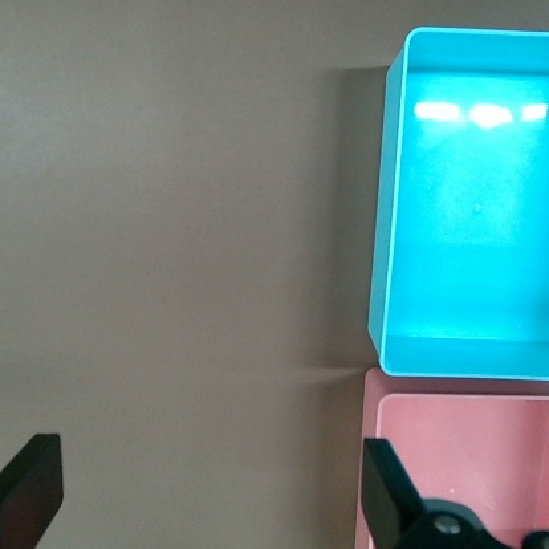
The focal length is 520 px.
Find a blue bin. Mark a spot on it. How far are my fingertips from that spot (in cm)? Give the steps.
Where the fingertips would meet: at (216, 448), depth ≈ 16.4 cm
Blue bin: at (521, 137), depth ≈ 55.8 cm
Ahead = object depth - fingertip depth = 55.8 - 16.4 = 39.4 cm
Right of the fingertips ≈ 30.9 cm
Down from the fingertips ≈ -19.7 cm
Distance = sqrt(ahead^2 + right^2 + down^2) = sqrt(39.4^2 + 30.9^2 + (-19.7)^2) = 53.8 cm
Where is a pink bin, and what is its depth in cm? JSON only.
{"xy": [528, 459], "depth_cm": 60.2}
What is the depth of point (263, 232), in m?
0.573
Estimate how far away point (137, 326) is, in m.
0.588
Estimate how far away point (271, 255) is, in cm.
57.6
